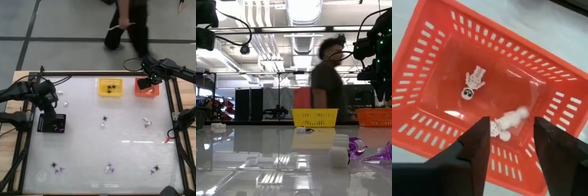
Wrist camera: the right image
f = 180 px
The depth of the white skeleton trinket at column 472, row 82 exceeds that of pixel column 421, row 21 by 5.1 cm.
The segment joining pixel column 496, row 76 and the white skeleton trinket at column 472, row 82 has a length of 2.5 cm.
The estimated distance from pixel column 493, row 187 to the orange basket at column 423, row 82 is 14.1 cm.
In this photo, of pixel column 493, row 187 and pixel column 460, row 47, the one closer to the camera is pixel column 460, row 47.
